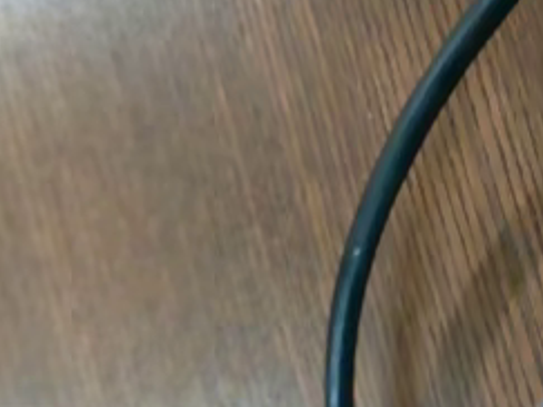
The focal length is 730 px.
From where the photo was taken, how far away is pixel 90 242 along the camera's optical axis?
17.6 cm

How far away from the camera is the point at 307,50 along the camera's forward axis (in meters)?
0.156

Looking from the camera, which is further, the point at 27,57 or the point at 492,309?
the point at 27,57

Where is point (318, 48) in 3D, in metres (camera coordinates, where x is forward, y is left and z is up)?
(0.155, -0.010, 0.033)

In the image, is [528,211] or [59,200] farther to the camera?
[59,200]

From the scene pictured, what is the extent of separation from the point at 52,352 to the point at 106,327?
0.018m

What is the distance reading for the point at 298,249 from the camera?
0.159 meters

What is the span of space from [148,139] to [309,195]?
41 mm

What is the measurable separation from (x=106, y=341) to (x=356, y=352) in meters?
0.064

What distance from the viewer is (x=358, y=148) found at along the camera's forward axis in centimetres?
15.4

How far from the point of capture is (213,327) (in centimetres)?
16.7

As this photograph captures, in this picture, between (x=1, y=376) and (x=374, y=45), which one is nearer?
(x=374, y=45)

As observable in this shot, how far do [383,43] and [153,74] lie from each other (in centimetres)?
5.4

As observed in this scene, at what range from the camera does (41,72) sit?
17.8 centimetres

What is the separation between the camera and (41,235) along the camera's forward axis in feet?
0.594

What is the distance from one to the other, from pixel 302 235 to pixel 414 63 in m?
0.043

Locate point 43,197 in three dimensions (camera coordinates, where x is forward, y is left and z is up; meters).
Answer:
(0.180, 0.058, 0.001)

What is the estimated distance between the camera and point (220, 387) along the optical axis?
0.168m

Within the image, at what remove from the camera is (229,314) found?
0.544 feet

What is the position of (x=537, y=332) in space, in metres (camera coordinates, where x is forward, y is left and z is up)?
(0.145, -0.050, -0.024)

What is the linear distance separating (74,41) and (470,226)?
0.334 ft
